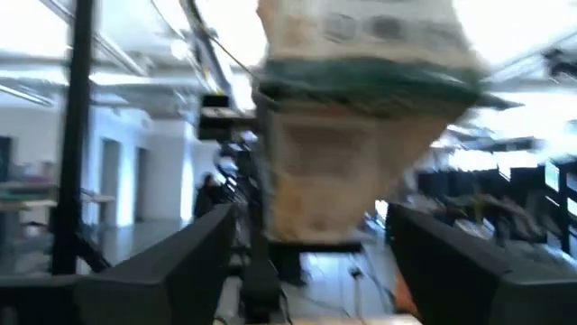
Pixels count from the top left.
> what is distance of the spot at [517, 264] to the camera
Close to 6.2 centimeters.
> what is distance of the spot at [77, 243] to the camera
Close to 52.4 centimeters.
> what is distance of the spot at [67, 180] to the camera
Close to 51.3 centimeters.
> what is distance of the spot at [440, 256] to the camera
Close to 7.4 centimeters.
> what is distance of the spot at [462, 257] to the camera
Close to 6.6 centimeters.
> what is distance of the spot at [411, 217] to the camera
Close to 9.0 centimeters.
